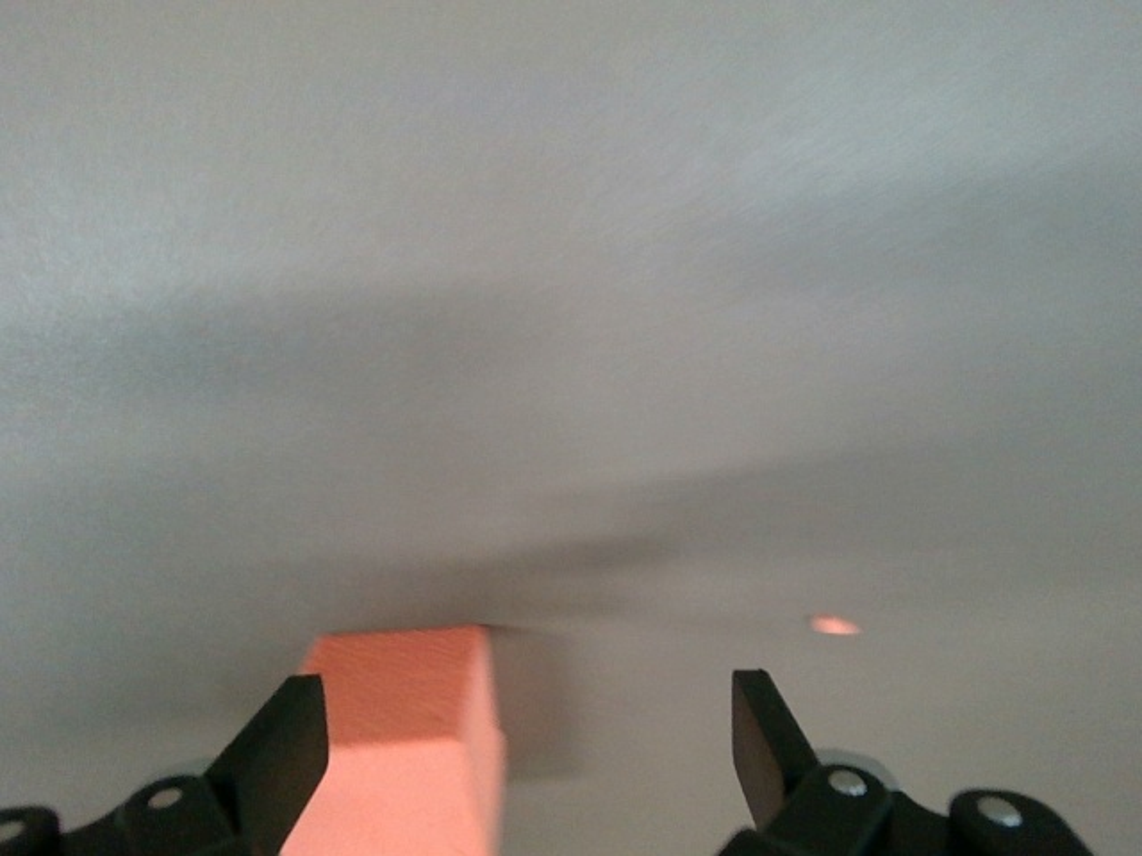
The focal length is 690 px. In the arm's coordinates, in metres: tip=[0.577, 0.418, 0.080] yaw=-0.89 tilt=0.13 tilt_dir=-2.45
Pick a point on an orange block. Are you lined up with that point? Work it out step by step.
Orange block: at (411, 785)
Where the gripper would land: (542, 538)
Offset right in the image ≈ -0.034 m
Offset up in the image ≈ -0.044 m
Image right, in the arm's axes = (cos(yaw), sin(yaw)) = (cos(-0.89), sin(-0.89)) = (0.629, -0.777)
Image up, in the arm's axes = (-sin(yaw), cos(yaw)) = (0.777, 0.629)
Move = offset right * image right + offset up * image up = -0.034 * (0.629, -0.777) + (-0.044) * (0.777, 0.629) = (-0.056, -0.001) m
New position = tip + move = (0.577, 0.418) + (-0.056, -0.001) = (0.521, 0.417) m
Length of the move = sqrt((-0.056)^2 + (-0.001)^2) = 0.056 m
Lined up (within 0.02 m)? 0.056 >= 0.02, so no
